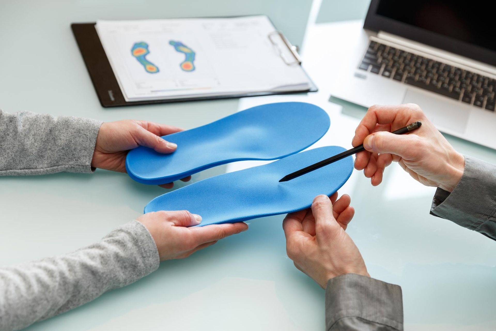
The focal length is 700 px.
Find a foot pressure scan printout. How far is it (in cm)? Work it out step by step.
Pixel: (198, 57)
Opposite edges: (106, 52), (298, 63)
Size in the image = √((298 − 106)² + (63 − 52)²) = 192 px
Physical size ≈ 27.0 cm
Distance = focal length × physical size / size in the image = 700 × 27.0 / 192 = 98.4 cm
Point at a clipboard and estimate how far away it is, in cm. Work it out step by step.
Pixel: (112, 85)
Opposite edges: (85, 64), (311, 80)
Size in the image = √((311 − 85)² + (80 − 64)²) = 227 px
Physical size ≈ 30.5 cm
Distance = focal length × physical size / size in the image = 700 × 30.5 / 227 = 94.1 cm
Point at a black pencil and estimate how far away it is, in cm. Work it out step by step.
Pixel: (343, 154)
Opposite edges: (279, 181), (421, 123)
Size in the image = √((421 − 279)² + (181 − 123)²) = 153 px
Physical size ≈ 17.1 cm
Distance = focal length × physical size / size in the image = 700 × 17.1 / 153 = 78.2 cm
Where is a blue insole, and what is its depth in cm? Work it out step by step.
Pixel: (259, 189)
Opposite edges: (144, 211), (353, 168)
Size in the image = √((353 − 144)² + (211 − 168)²) = 213 px
Physical size ≈ 23.7 cm
Distance = focal length × physical size / size in the image = 700 × 23.7 / 213 = 77.9 cm
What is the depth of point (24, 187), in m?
0.774
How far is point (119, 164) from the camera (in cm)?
80.9
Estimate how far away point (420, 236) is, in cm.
81.1
